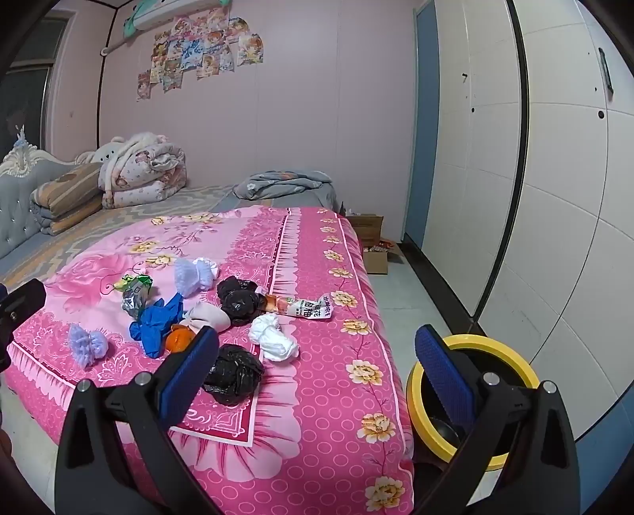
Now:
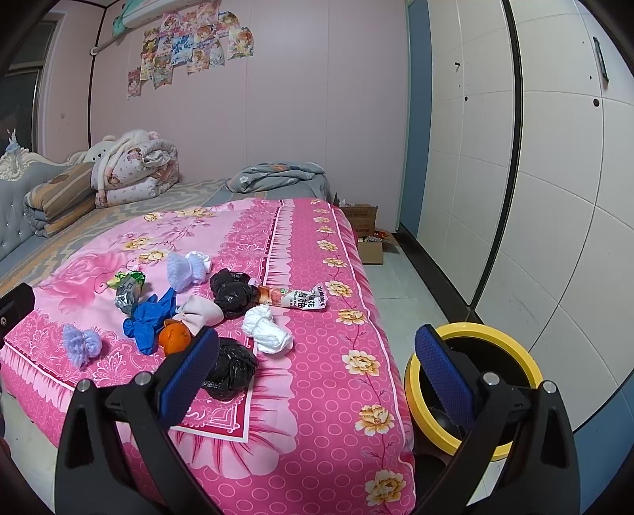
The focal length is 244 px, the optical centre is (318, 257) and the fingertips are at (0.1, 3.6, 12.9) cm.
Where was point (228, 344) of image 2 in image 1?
[235, 351]
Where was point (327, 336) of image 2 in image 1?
[332, 345]
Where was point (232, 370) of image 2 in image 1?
[238, 376]
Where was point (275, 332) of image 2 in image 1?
[281, 341]
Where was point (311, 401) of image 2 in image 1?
[315, 408]
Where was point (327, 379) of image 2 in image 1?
[331, 387]
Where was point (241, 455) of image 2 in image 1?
[245, 459]
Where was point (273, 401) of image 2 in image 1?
[278, 408]
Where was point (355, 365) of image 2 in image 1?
[358, 375]
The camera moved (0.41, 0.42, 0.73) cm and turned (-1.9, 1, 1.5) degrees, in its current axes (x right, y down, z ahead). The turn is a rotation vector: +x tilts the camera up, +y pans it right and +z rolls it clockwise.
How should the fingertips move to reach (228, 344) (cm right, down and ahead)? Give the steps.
Same point in image 1: (235, 351)
Lens distortion: small
With the camera's turn undone = (235, 351) rotated by (1.9, -1, -1.5) degrees = (234, 345)
Parallax in x = 234 - 228 = 6 px, too small to triangulate
Estimated depth ≈ 24.5 cm
Right of the camera ≈ -10.0 cm
Down from the camera ≈ 9.7 cm
From the fingertips = (right, down, depth) - fingertips = (-10.0, 9.7, 24.5) - (0.1, 3.6, 12.9) = (-10.1, 6.1, 11.6) cm
Between the fingers? no
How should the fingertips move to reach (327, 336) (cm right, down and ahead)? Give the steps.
Same point in image 1: (332, 345)
Lens distortion: small
With the camera's turn undone = (332, 345) rotated by (1.9, -1, -1.5) degrees = (330, 336)
Parallax in x = 330 - 327 = 3 px, too small to triangulate
Estimated depth ≈ 33.9 cm
Right of the camera ≈ 1.2 cm
Down from the camera ≈ 11.4 cm
From the fingertips = (right, down, depth) - fingertips = (1.2, 11.4, 33.9) - (0.1, 3.6, 12.9) = (1.1, 7.8, 21.0) cm
Between the fingers? no
